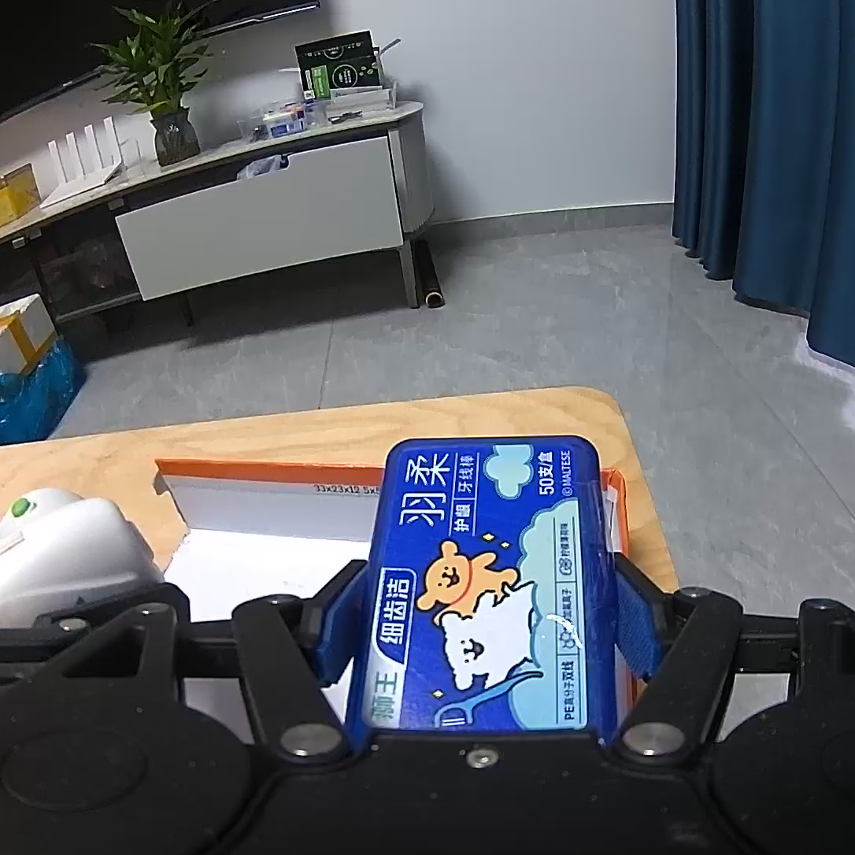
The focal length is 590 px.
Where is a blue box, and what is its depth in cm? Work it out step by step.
Pixel: (489, 603)
Opposite edges: (368, 588), (614, 587)
Size in pixels = √((614 − 368)² + (588 − 587)²) = 246 px
Physical size ≈ 5.2 cm
Depth = focal length × physical size / size in pixels = 590 × 5.2 / 246 = 12.5 cm
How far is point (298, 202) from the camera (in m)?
1.073
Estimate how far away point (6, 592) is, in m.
0.108
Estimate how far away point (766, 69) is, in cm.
91.8
